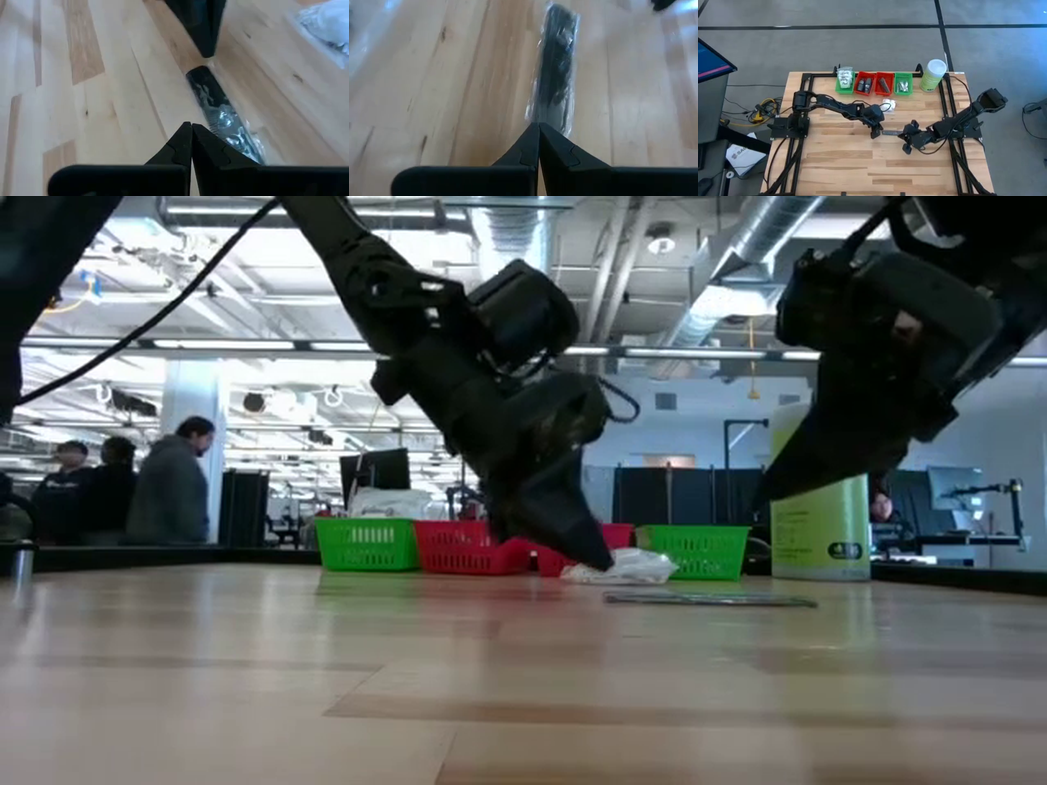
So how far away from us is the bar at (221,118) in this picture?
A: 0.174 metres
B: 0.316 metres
A
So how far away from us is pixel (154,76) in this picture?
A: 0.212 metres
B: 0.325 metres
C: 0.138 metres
A
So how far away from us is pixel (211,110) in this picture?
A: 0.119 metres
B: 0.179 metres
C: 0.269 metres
B
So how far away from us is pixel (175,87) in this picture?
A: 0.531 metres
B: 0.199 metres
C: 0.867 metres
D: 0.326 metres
B
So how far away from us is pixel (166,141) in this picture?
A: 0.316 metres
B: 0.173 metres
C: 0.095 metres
B
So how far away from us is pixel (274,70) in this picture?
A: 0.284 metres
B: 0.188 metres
B
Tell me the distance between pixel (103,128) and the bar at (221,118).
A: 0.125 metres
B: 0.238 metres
A
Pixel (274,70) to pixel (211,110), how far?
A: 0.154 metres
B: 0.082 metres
B
